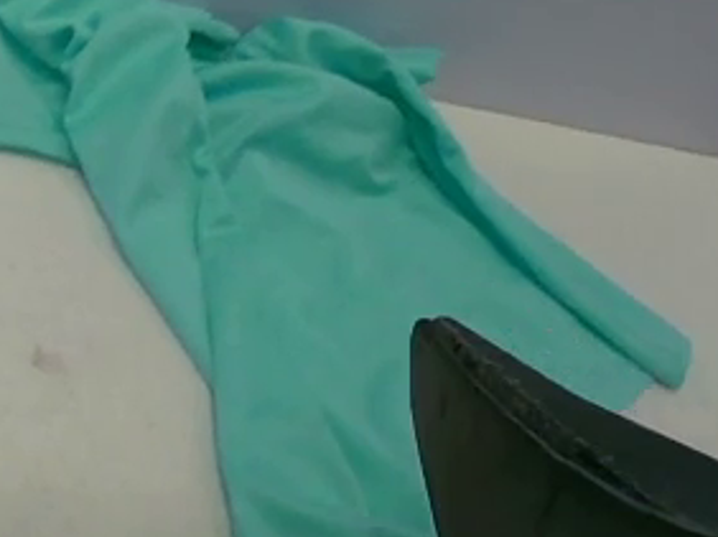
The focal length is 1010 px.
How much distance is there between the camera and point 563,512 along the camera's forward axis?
9.6cm

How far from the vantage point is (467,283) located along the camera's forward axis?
0.655 metres

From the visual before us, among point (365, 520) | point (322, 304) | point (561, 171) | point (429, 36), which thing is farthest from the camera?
point (561, 171)

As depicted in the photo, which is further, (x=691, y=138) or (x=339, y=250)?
(x=691, y=138)

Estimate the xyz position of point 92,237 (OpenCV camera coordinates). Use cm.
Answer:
(-14.5, -1.6, 53.4)

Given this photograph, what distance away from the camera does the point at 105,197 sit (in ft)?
1.794

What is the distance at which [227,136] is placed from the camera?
600 mm

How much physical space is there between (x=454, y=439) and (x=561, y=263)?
1.913 ft

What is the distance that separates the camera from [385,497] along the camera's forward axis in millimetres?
524

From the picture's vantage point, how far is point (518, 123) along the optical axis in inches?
31.61

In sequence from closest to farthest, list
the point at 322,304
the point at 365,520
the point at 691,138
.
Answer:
the point at 365,520, the point at 322,304, the point at 691,138

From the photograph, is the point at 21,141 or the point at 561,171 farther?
the point at 561,171

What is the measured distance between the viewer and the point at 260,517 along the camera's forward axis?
47.7cm

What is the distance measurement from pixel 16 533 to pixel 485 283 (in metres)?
0.349

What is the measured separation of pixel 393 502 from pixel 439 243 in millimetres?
200

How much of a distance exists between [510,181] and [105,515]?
41.6 cm

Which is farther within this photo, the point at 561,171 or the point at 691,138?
the point at 691,138

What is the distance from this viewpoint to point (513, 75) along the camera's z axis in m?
0.769

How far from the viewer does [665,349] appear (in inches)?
27.74

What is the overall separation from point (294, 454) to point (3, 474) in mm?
147

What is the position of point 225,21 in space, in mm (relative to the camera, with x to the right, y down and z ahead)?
(-89, -165, 657)

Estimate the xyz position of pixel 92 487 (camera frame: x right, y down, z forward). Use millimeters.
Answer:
(-121, 100, 448)

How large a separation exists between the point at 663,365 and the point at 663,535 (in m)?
0.640
